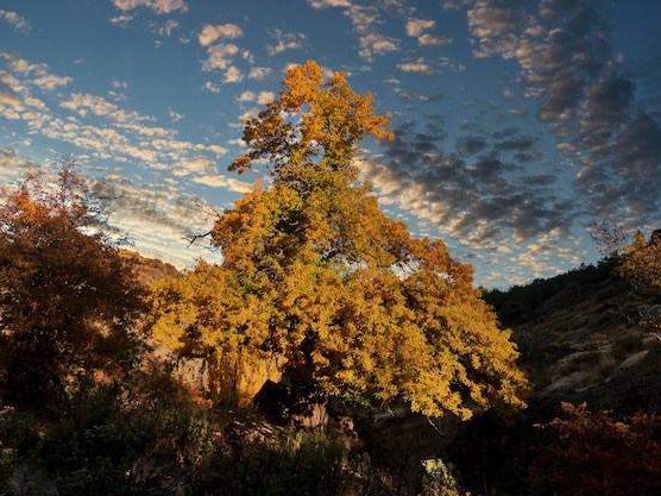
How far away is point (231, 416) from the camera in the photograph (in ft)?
40.6

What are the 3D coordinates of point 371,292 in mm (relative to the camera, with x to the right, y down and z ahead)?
(1520, 1620, 17321)

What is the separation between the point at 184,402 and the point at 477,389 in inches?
428

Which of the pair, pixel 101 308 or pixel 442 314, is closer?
pixel 101 308

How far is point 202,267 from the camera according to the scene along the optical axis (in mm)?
16756

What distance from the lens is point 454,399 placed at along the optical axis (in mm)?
16855

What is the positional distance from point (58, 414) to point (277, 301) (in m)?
7.73

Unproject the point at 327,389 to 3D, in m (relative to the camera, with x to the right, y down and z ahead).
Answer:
(-0.09, 4.75, 15.80)

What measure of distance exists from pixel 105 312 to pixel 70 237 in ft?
8.49

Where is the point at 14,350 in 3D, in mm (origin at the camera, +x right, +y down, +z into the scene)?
(-8897, 2882, 13554)

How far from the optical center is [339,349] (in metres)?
15.5

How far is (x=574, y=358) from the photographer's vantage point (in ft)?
84.2

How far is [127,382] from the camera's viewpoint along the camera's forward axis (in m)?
14.0

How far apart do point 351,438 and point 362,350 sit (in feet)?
22.5

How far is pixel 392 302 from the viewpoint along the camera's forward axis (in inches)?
698

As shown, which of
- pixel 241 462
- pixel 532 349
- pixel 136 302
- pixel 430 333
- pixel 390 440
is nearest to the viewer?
pixel 241 462

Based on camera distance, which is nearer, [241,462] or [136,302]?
[241,462]

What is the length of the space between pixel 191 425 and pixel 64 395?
409cm

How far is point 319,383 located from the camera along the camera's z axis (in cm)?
1690

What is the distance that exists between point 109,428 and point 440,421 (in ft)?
57.4

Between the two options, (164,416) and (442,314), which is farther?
(442,314)

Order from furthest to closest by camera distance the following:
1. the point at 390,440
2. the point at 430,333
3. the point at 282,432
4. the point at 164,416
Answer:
the point at 390,440 > the point at 430,333 > the point at 282,432 > the point at 164,416

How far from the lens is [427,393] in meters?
16.2
